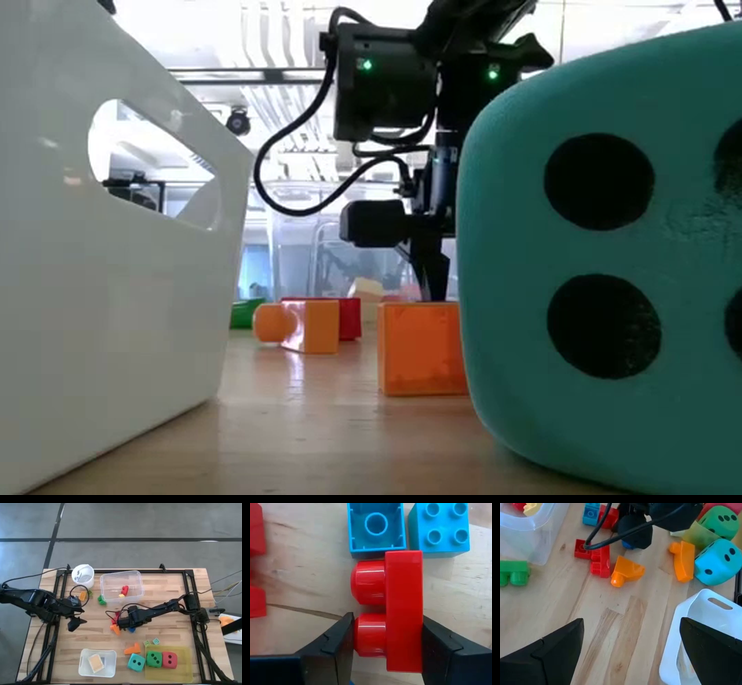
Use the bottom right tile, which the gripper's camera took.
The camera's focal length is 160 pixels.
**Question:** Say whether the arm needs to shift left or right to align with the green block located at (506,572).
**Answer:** Left

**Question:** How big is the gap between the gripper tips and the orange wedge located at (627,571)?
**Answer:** 9.3 inches

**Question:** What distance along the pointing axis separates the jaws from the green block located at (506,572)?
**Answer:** 6.9 inches

